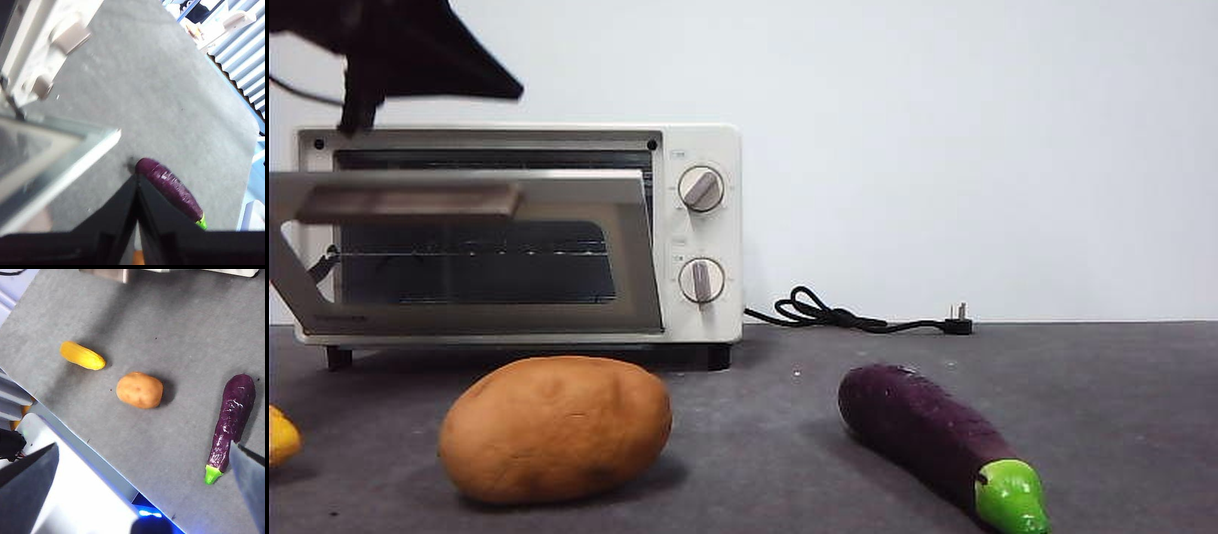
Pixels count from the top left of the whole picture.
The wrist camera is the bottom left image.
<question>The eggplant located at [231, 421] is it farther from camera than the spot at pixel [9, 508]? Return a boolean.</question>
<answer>True</answer>
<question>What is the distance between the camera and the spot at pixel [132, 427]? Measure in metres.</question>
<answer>0.464</answer>
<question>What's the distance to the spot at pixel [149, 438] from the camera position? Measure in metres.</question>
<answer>0.440</answer>
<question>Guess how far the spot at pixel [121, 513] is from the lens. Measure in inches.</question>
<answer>16.6</answer>
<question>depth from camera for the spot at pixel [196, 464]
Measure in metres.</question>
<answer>0.386</answer>
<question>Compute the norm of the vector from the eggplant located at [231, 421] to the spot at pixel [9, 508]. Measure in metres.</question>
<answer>0.311</answer>
